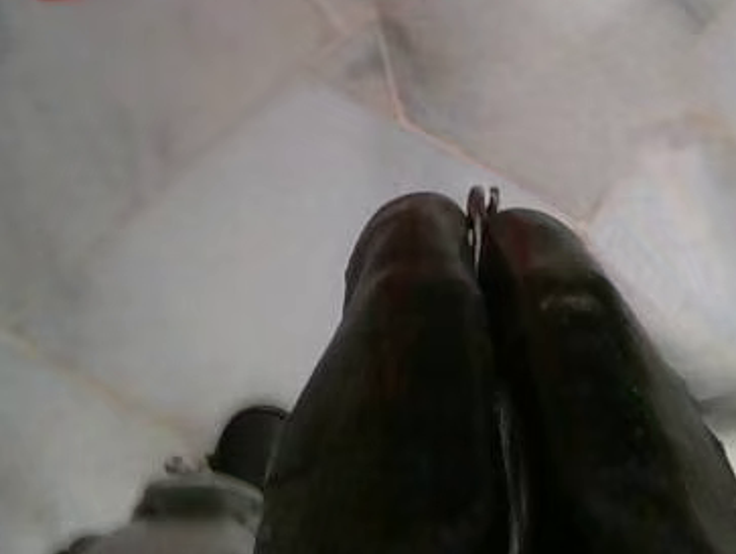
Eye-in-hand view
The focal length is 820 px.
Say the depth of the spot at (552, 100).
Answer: 25.5 in
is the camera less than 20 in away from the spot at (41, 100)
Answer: No
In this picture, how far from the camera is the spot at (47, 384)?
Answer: 25.6 in
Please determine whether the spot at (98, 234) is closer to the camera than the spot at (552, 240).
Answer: No
